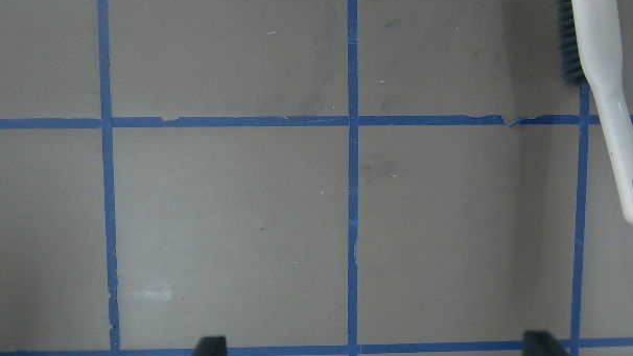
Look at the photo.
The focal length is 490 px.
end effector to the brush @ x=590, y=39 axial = 29.5 cm.
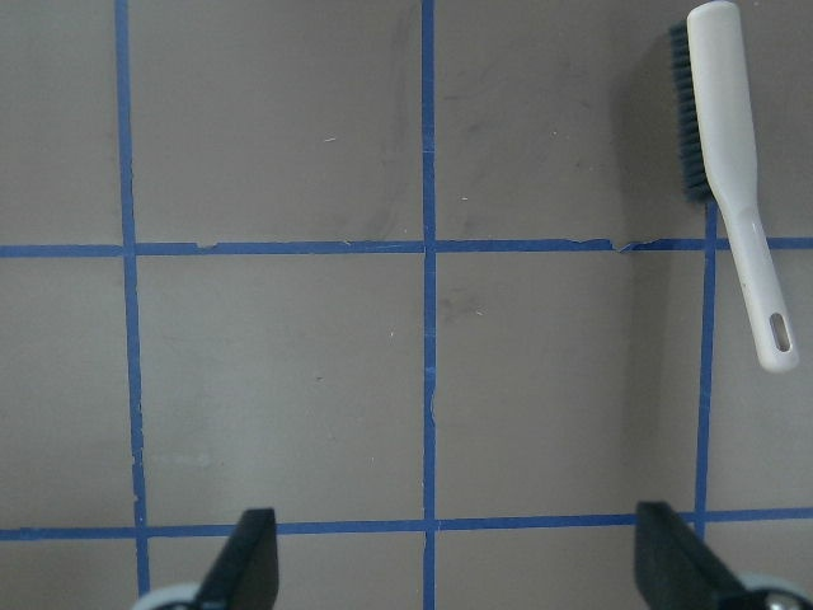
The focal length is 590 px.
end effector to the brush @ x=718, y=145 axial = 29.5 cm.
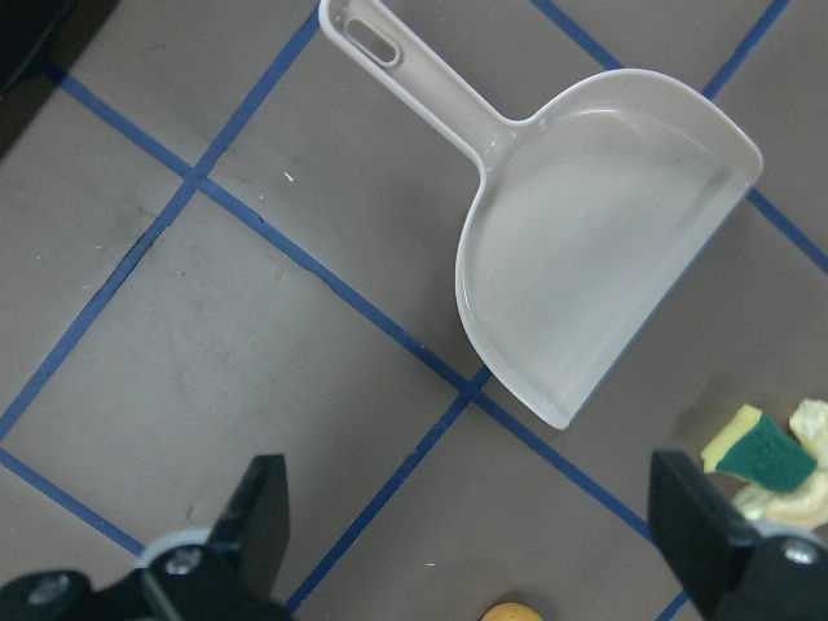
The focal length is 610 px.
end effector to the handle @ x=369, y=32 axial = 21.3 cm.
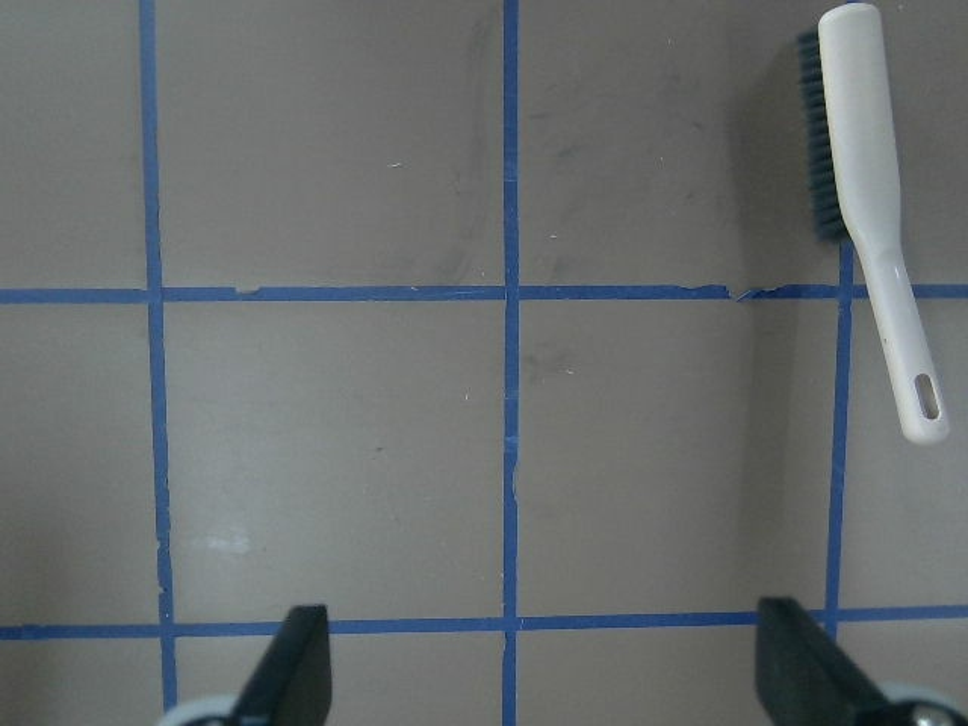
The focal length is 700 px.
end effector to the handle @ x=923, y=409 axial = 26.5 cm.
